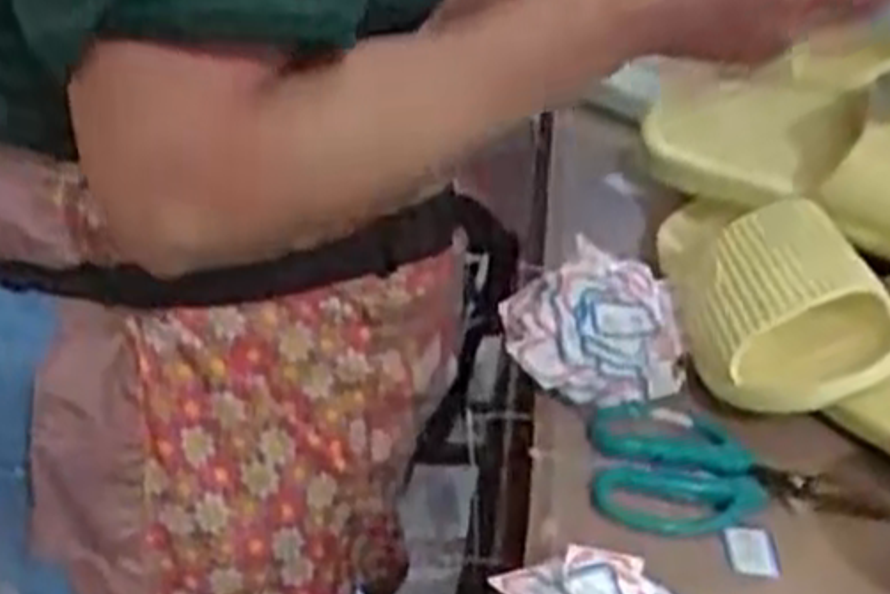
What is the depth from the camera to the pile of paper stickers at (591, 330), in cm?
75.8
